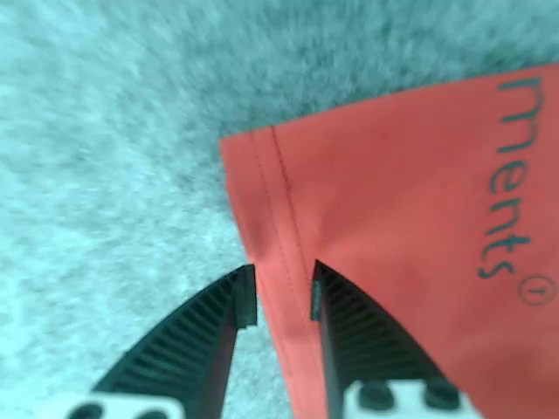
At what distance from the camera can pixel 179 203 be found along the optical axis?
13.0 centimetres

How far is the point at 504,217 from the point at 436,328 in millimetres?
46

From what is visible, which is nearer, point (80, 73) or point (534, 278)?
point (80, 73)

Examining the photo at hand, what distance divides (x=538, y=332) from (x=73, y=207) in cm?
16.8

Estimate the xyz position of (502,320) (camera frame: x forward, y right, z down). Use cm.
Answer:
(14.3, 8.1, 4.0)

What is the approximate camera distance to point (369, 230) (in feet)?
0.414

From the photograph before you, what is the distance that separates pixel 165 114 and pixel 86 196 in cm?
3.8

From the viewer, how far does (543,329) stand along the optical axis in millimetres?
143

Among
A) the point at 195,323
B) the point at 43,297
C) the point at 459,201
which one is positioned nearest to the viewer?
the point at 195,323

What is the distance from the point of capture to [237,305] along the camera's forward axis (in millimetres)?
116

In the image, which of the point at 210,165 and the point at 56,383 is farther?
the point at 56,383

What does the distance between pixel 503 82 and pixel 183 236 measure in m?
0.108

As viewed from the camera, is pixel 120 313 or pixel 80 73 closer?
pixel 80 73

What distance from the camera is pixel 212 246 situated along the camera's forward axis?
5.41 inches

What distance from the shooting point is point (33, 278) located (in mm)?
141

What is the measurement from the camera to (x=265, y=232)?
0.127 metres

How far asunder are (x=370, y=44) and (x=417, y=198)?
0.048 metres

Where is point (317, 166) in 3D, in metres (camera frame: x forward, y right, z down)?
(0.118, 0.012, -0.013)

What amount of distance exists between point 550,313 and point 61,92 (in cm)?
17.6

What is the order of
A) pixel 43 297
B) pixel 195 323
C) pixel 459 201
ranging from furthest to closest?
pixel 43 297 > pixel 459 201 > pixel 195 323

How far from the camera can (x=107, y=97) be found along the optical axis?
11.4 cm

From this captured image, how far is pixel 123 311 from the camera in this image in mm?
147

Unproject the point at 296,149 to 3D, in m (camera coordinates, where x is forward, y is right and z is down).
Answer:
(0.116, 0.005, -0.018)
